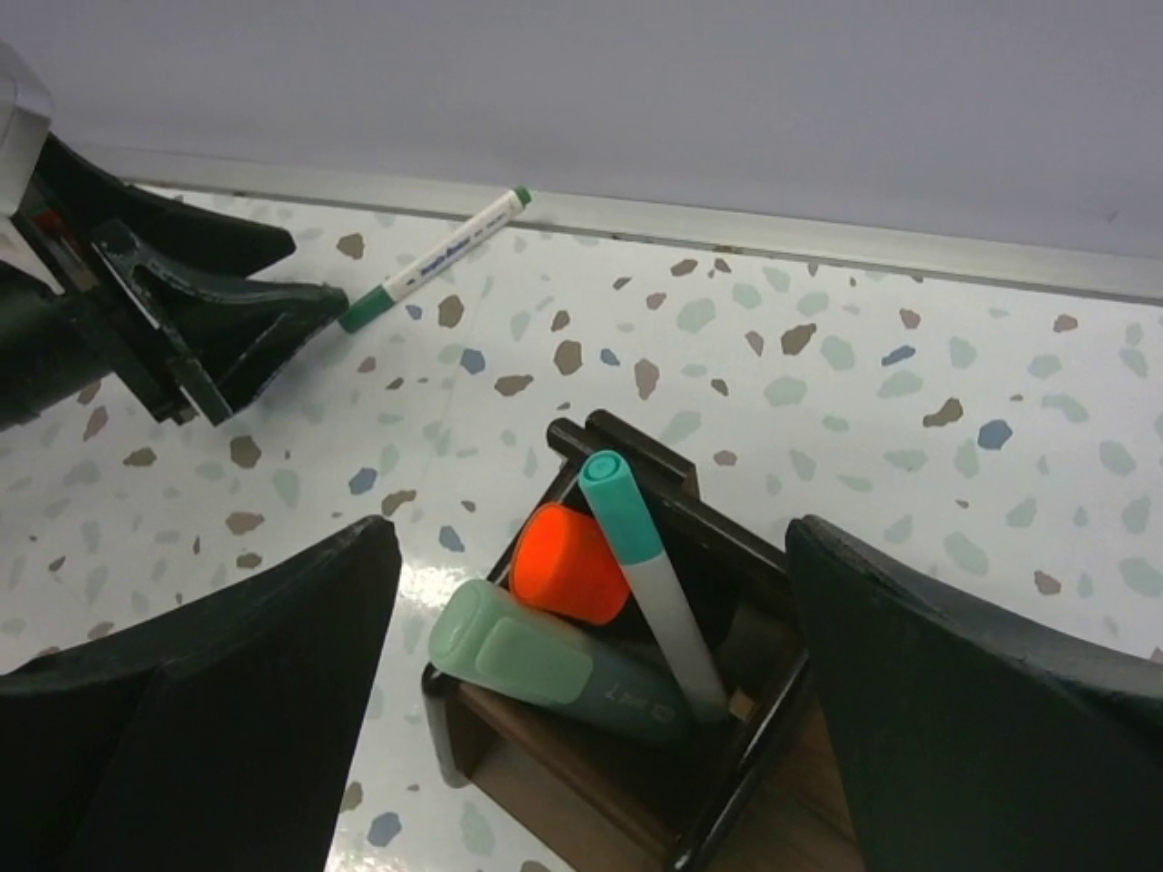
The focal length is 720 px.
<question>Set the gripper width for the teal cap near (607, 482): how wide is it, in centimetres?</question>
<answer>1.2 cm</answer>
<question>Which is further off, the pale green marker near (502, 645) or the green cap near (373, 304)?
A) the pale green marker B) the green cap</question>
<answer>B</answer>
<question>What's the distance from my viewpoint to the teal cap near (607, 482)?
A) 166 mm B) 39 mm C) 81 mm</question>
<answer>A</answer>
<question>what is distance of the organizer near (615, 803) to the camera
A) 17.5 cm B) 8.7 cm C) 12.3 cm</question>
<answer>A</answer>
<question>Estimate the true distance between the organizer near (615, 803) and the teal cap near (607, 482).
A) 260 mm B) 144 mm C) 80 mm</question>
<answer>C</answer>
